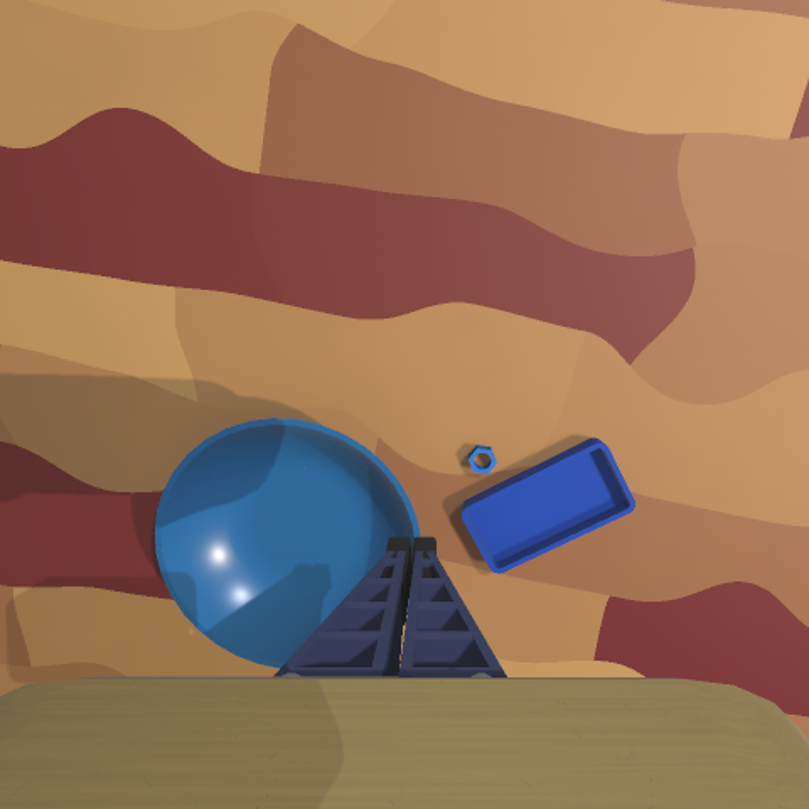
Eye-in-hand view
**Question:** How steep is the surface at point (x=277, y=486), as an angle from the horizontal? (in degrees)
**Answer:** 0°

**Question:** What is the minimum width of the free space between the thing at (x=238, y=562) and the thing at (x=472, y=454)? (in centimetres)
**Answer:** 3.8 centimeters

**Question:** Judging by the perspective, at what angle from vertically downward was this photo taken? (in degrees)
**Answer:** 13°

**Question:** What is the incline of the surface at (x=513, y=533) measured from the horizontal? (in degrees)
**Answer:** 0°

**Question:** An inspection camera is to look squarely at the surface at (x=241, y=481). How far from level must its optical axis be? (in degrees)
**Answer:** 58°

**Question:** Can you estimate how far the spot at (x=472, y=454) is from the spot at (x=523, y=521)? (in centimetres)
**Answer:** 4.7 centimeters

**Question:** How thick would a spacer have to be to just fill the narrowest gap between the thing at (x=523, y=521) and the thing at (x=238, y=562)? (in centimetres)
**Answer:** 2.6 centimeters

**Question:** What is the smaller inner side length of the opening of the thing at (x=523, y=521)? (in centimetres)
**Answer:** 3.5 centimeters

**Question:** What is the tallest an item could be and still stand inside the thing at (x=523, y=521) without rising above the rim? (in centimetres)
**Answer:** 0.8 centimeters

